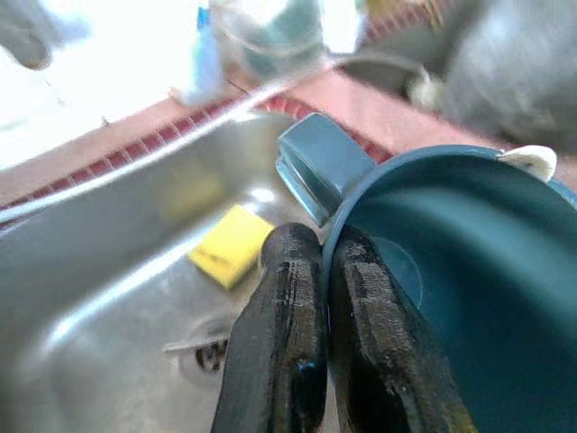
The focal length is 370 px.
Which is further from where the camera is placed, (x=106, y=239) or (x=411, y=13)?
(x=411, y=13)

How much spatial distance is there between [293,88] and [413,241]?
1.092 feet

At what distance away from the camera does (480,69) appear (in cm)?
53.4

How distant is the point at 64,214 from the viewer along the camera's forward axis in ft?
1.158

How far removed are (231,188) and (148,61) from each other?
0.171 m

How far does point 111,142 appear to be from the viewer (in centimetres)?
39.2

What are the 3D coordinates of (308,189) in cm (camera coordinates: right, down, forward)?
(0.4, -0.7, 9.5)

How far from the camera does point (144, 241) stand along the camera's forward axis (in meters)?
0.430

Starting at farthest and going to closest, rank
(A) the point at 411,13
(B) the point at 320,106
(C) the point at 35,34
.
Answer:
1. (A) the point at 411,13
2. (B) the point at 320,106
3. (C) the point at 35,34

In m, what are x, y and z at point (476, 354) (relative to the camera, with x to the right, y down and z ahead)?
(0.054, 0.041, 0.106)

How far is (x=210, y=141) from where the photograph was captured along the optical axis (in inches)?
15.93

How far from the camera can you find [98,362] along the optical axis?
395 mm

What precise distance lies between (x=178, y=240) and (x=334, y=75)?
277mm

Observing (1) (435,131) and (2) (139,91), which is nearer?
(1) (435,131)

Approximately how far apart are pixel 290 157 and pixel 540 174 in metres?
0.057

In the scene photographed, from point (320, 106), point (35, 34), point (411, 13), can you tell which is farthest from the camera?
point (411, 13)

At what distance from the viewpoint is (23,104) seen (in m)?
0.362

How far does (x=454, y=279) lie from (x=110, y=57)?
41.4 centimetres

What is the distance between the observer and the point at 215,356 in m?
0.386

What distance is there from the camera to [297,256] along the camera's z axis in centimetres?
6.9

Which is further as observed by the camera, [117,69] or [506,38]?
[506,38]

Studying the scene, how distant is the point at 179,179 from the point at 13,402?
0.872 ft

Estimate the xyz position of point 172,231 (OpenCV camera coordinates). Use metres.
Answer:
(-0.148, 0.020, 0.447)
